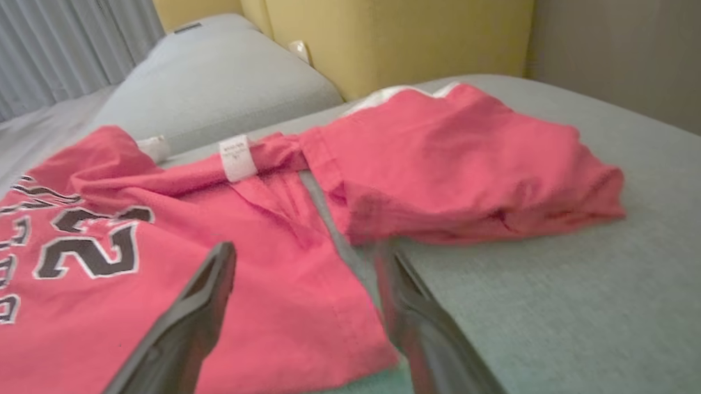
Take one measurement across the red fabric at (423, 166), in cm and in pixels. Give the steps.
Actual span ≈ 15.9 cm
Edge pixels: (315, 176), (589, 152)
Apparent span = √((589 - 315)² + (176 - 152)²) = 275 px
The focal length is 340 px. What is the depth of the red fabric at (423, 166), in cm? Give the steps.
Depth = focal length × actual span / apparent span = 340 × 15.9 / 275 = 19.7 cm
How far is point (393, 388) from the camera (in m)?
0.145
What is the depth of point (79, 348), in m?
0.190
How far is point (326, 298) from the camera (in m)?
0.161
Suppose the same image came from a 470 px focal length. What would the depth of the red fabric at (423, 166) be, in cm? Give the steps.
Depth = focal length × actual span / apparent span = 470 × 15.9 / 275 = 27.2 cm
